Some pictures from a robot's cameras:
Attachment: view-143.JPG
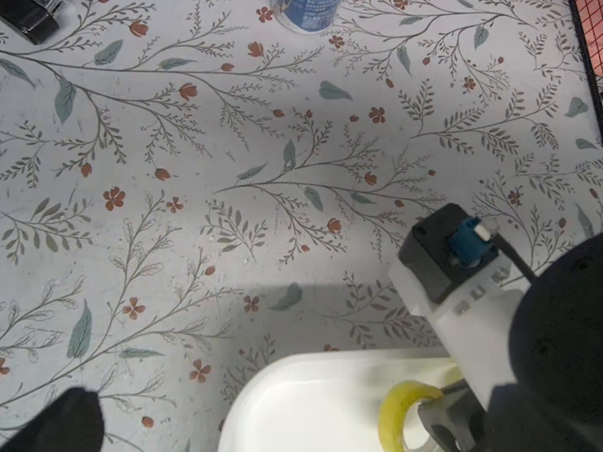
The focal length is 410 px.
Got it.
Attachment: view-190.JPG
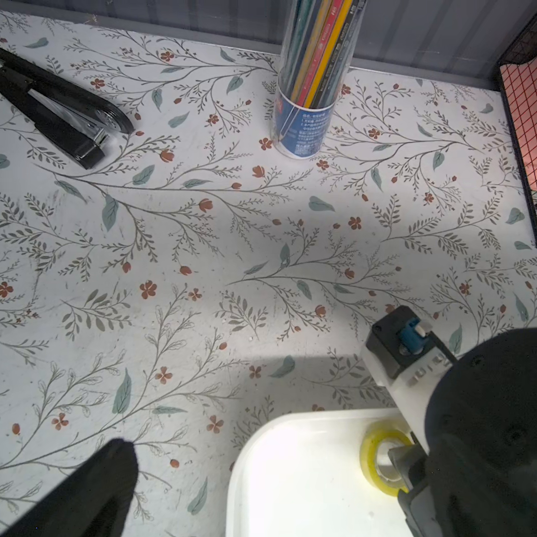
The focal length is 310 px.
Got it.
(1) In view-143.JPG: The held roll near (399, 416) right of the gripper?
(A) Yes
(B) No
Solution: (A) Yes
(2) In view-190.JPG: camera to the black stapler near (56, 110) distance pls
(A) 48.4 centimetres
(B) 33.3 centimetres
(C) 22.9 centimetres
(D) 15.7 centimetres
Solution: (B) 33.3 centimetres
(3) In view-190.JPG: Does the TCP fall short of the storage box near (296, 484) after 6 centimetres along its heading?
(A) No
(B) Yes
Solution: (B) Yes
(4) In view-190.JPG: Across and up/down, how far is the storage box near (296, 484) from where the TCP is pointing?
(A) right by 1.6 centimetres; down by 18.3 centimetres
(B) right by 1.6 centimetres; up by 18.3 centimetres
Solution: (A) right by 1.6 centimetres; down by 18.3 centimetres
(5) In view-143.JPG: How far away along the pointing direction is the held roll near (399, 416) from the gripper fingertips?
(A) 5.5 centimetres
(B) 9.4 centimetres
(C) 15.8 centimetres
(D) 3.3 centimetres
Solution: (B) 9.4 centimetres
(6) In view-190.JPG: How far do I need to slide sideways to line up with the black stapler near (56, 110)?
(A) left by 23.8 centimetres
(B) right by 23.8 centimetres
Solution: (A) left by 23.8 centimetres
